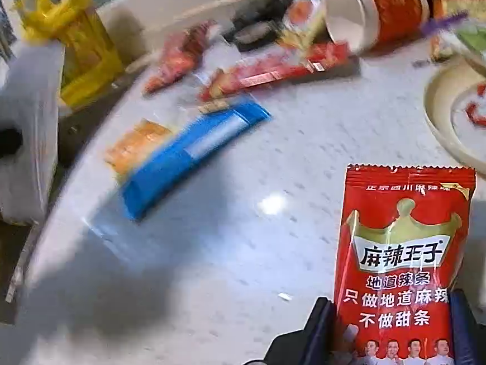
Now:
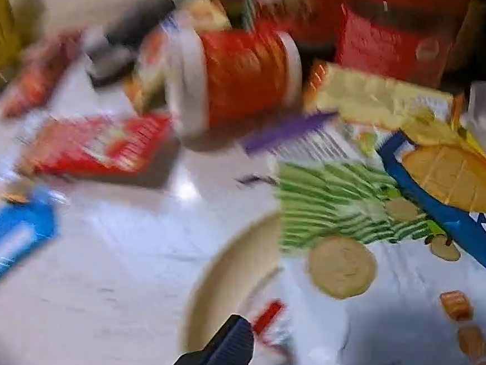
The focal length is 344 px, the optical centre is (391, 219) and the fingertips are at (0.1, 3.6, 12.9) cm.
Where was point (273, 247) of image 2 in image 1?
[461, 77]
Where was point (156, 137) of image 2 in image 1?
[336, 52]
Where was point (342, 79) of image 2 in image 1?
[456, 3]
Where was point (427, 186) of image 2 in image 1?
out of view
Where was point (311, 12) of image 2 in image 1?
out of view
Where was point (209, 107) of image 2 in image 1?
[380, 25]
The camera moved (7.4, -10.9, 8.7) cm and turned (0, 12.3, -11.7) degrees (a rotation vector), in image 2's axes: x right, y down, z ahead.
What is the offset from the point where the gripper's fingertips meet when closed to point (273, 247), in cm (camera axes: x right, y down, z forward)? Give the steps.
Match in image 1: (461, 77)
Lens distortion: too large to triangulate
Estimated depth ≈ 15.9 cm
Right of the camera ≈ -5.7 cm
Down from the camera ≈ 1.4 cm
Offset = (right, down, depth) - fingertips = (-5.7, 1.4, 15.9) - (0.1, 3.6, 12.9) = (-5.8, -2.2, 3.0) cm
Is that point where the fingertips would close? no
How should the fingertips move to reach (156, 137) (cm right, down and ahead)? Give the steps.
Match in image 1: (336, 52)
Lens distortion: too large to triangulate
Estimated depth ≈ 17.0 cm
Right of the camera ≈ -14.4 cm
Down from the camera ≈ -5.0 cm
Offset = (right, down, depth) - fingertips = (-14.4, -5.0, 17.0) - (0.1, 3.6, 12.9) = (-14.5, -8.6, 4.1) cm
Is that point where the fingertips would close? no
